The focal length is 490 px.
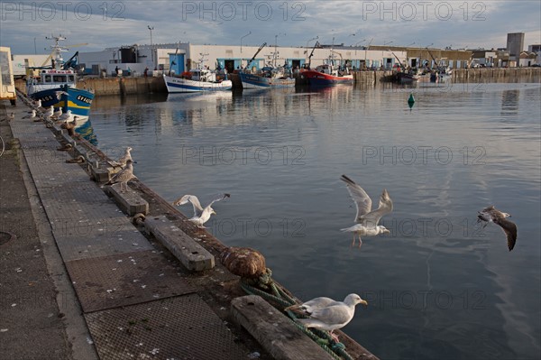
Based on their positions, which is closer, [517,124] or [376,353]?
[376,353]

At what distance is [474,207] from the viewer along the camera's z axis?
11.9m

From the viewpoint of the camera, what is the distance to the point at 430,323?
6.73 m

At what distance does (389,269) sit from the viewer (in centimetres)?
831

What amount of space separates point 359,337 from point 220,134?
19.8 meters

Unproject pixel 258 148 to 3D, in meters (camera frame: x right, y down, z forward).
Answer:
(-0.51, -1.32, 20.53)

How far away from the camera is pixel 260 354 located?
4.04 m

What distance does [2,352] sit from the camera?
3.98 m

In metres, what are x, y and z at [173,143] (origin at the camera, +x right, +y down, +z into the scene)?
(-4.50, -1.72, 22.84)

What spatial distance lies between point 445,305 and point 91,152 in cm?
1132

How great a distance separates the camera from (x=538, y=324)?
671 centimetres

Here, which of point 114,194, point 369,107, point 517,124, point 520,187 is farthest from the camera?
point 369,107

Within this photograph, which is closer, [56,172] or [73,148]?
[56,172]

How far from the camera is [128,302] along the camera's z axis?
15.9 ft

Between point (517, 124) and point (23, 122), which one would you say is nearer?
point (23, 122)

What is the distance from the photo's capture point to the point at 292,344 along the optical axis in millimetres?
3875

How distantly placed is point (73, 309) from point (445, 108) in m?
37.3

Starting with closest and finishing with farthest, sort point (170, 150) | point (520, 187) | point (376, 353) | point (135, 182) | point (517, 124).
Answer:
point (376, 353), point (135, 182), point (520, 187), point (170, 150), point (517, 124)

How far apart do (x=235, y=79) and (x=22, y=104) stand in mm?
48507

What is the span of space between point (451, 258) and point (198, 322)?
5808 mm

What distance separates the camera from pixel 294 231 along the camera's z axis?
1014cm

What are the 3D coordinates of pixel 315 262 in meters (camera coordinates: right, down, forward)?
(0.78, 1.43, 8.58)

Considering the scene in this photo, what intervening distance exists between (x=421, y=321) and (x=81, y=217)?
528cm
